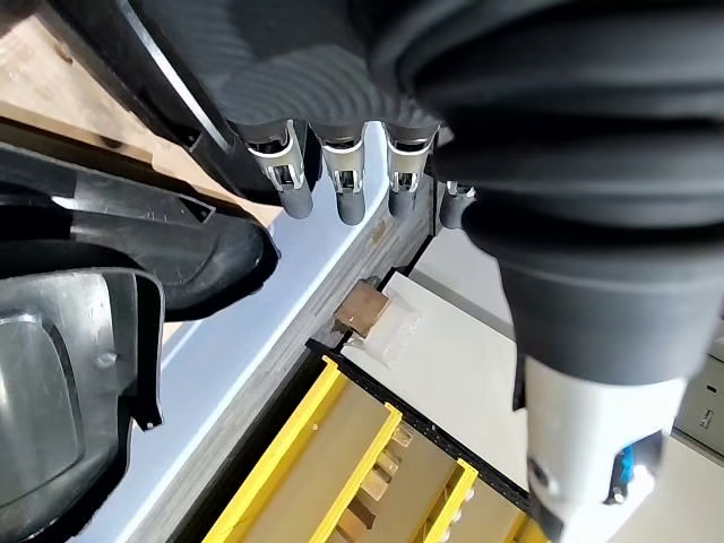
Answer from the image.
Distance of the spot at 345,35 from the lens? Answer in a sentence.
The camera's distance to the spot at 345,35 comes out to 7.2 cm.
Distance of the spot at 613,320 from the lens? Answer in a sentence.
The camera's distance to the spot at 613,320 comes out to 6.5 cm.
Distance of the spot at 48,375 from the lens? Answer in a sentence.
The camera's distance to the spot at 48,375 comes out to 26.3 cm.
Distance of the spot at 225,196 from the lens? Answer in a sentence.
The camera's distance to the spot at 225,196 comes out to 36.5 cm.
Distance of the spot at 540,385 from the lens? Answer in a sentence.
The camera's distance to the spot at 540,385 comes out to 8.8 cm.
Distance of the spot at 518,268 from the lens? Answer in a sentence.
The camera's distance to the spot at 518,268 comes out to 7.1 cm.
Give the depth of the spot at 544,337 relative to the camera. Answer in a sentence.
The range from the camera to the spot at 544,337 is 7.8 cm.
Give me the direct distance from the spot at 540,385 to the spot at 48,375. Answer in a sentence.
Going straight from the spot at 540,385 to the spot at 48,375 covers 33.2 cm.
